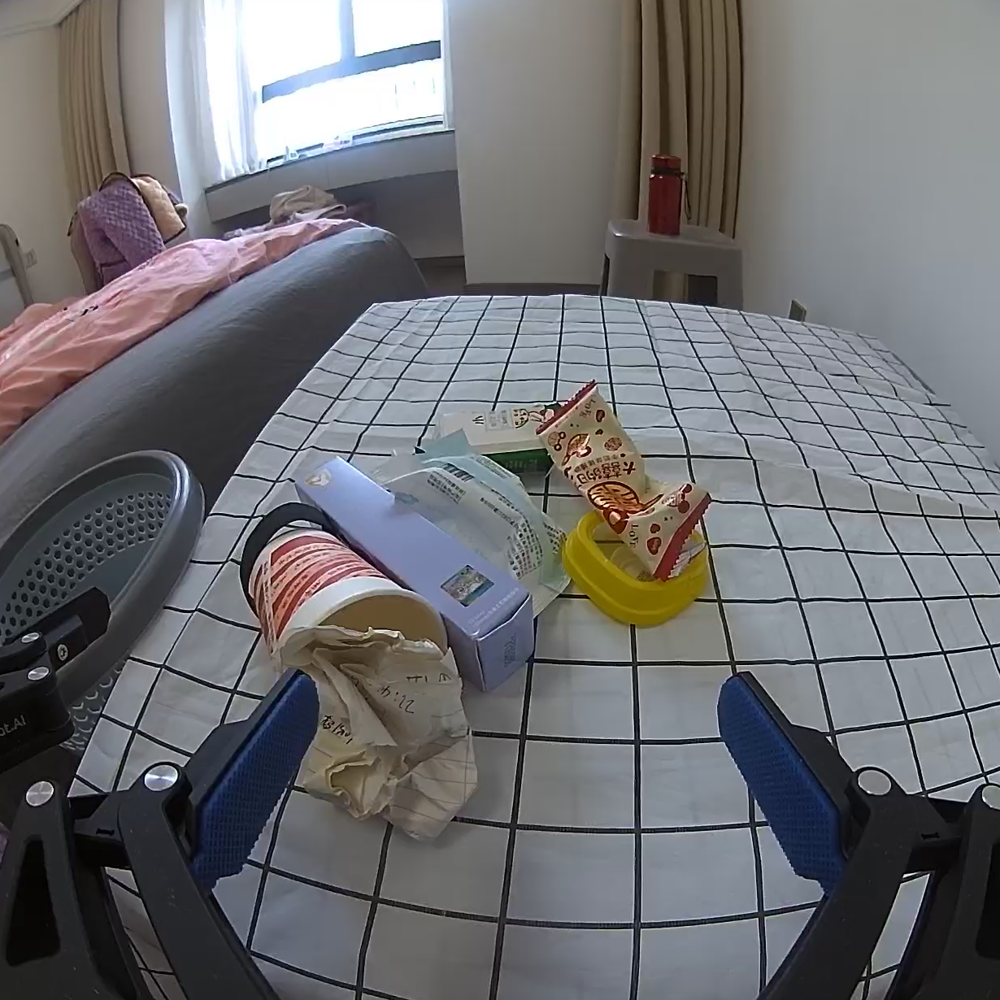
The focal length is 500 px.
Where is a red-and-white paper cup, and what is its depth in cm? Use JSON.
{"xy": [308, 579], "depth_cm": 17.5}
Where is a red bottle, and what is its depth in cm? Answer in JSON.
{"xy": [665, 167], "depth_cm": 80.5}
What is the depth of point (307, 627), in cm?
15.3
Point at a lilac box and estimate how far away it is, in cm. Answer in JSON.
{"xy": [484, 608], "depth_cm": 19.0}
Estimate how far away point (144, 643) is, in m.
0.218
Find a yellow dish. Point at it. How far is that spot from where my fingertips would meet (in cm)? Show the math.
Where the fingertips would meet: pixel (523, 672), depth ≈ 12.9 cm
Yellow dish: pixel (633, 601), depth ≈ 22.7 cm
Ahead = object depth - fingertip depth = 22.7 - 12.9 = 9.8 cm
Right of the fingertips ≈ 5.2 cm
Down from the fingertips ≈ -0.6 cm
Total distance = √(ahead² + right² + down²) = √(9.8² + 5.2² + (-0.6)²) = 11.1 cm
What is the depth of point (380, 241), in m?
0.997
